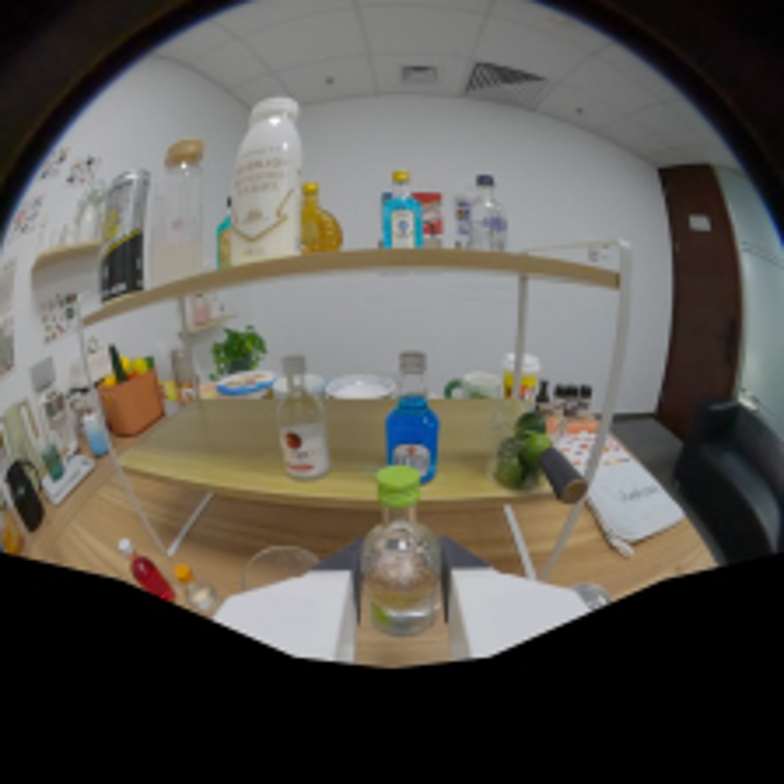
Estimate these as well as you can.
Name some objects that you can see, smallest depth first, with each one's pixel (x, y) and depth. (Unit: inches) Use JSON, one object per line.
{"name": "white bottle", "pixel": [267, 166], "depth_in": 5.8}
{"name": "glass jar with cork lid", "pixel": [180, 197], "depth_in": 6.2}
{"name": "small bottle with orange cap", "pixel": [201, 596], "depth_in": 7.6}
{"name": "green lime", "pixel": [537, 446], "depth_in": 7.8}
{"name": "green lime", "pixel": [509, 446], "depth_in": 8.4}
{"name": "blue liquid bottle", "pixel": [411, 432], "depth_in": 8.4}
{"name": "green lime", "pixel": [509, 470], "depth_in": 8.4}
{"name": "green lime", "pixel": [526, 425], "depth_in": 8.4}
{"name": "clear glass liquor bottle", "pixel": [302, 421], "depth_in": 8.5}
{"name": "white bottle", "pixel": [488, 222], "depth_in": 9.6}
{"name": "blue liquid bottle", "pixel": [404, 222], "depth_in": 9.8}
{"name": "yellow liquid bottle", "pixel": [320, 232], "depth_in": 10.5}
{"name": "wooden two-tier shelf", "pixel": [215, 446], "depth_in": 11.2}

